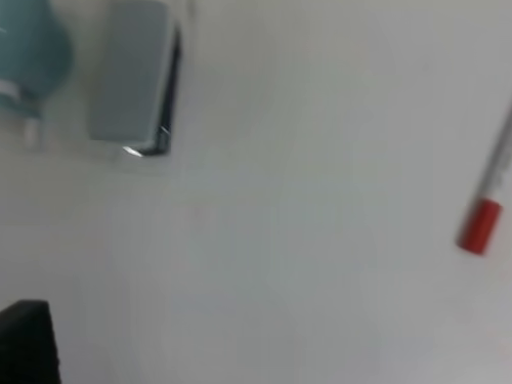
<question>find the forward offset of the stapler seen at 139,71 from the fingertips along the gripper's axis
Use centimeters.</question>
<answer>Approximately 26.7 centimeters.</answer>
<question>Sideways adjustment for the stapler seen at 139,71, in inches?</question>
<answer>For the stapler seen at 139,71: 3.5 inches to the left.</answer>
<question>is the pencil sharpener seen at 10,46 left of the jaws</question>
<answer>Yes.</answer>
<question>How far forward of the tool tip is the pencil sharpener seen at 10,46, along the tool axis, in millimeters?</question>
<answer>About 272 millimeters.</answer>
